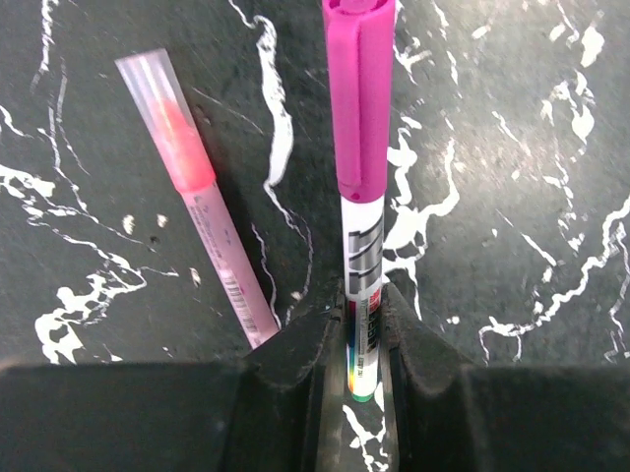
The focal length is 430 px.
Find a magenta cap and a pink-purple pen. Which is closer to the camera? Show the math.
Magenta cap: at (357, 19), depth ≈ 6.4 cm
Pink-purple pen: at (146, 69), depth ≈ 11.1 cm
Comparison: 6.4 < 11.1
Answer: magenta cap
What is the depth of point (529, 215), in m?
0.144
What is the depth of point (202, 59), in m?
0.120
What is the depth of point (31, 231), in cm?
14.5
